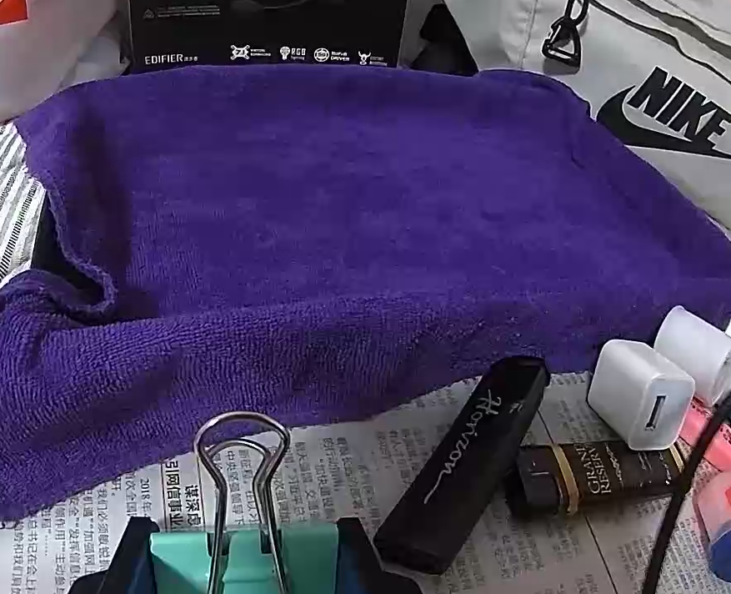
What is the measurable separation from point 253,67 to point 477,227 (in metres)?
0.152

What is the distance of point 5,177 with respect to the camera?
0.736ft

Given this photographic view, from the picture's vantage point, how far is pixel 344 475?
13.3 cm

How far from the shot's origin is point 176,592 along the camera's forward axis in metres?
0.090

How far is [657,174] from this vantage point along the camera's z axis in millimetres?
285

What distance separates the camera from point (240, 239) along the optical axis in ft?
0.640

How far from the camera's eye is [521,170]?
0.297 metres

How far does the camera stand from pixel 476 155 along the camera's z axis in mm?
298

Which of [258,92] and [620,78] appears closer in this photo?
[258,92]

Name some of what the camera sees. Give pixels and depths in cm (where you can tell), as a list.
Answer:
- grey Nike bag (653,74)
- purple towel (336,241): 20.4 cm

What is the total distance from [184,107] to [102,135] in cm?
5.0

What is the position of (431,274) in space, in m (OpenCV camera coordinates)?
(0.026, -0.009, 0.199)

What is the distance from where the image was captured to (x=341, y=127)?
0.290 meters

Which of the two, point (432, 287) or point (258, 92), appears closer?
point (432, 287)

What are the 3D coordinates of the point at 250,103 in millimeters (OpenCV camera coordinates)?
(-59, -111, 271)

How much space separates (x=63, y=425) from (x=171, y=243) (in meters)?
0.101

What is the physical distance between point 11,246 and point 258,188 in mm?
113

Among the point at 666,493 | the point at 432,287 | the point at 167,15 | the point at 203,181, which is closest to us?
the point at 666,493
